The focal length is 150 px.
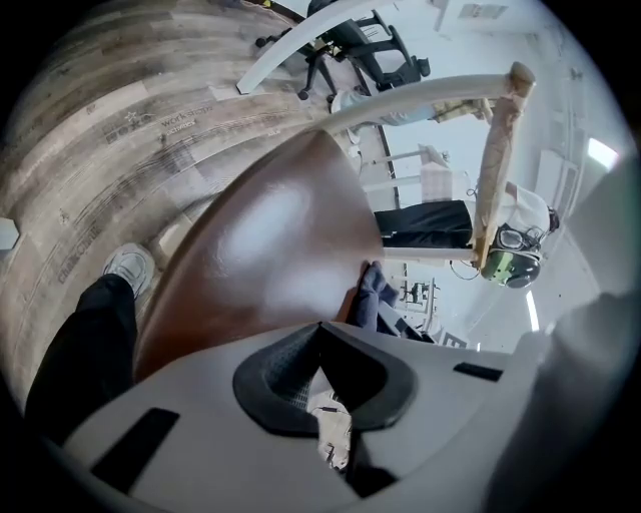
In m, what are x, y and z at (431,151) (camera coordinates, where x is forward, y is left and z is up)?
(1.141, -1.133, 1.031)

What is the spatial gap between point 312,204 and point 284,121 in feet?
2.44

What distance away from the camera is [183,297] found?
71 mm

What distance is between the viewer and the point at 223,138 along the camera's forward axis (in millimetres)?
389

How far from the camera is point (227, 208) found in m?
0.09

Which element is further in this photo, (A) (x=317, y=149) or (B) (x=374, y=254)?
(B) (x=374, y=254)

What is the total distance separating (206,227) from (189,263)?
0.080 ft

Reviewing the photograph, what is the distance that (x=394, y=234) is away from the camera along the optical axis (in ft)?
3.46

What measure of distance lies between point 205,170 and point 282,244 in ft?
1.53

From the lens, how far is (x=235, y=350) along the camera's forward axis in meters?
0.07

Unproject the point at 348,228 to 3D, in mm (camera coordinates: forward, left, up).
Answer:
(211, -42, 36)

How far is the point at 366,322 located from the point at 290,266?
0.491ft

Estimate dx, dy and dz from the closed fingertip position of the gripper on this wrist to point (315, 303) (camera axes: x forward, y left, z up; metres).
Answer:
(0.054, 0.011, -0.001)

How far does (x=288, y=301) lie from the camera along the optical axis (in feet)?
0.44

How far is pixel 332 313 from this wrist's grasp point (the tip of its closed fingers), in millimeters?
82

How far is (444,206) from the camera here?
0.81m

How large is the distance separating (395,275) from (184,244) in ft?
10.22

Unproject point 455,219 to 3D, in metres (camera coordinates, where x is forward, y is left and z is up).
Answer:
(0.760, -0.870, 0.218)

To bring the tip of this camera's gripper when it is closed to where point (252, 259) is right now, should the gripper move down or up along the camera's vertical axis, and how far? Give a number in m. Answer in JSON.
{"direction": "up", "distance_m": 0.050}

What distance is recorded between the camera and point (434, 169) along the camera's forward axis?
779 mm

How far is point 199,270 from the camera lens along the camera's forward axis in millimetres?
79

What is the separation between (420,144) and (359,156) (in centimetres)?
89.5

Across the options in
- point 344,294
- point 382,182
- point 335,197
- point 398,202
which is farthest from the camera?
point 398,202

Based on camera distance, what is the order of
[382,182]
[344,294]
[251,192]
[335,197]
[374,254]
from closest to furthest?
[251,192], [335,197], [344,294], [374,254], [382,182]

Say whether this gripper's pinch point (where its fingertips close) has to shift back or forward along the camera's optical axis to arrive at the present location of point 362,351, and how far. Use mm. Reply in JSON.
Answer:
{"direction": "back", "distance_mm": 42}

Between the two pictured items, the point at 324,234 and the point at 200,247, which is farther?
the point at 324,234

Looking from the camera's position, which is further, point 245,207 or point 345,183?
point 345,183
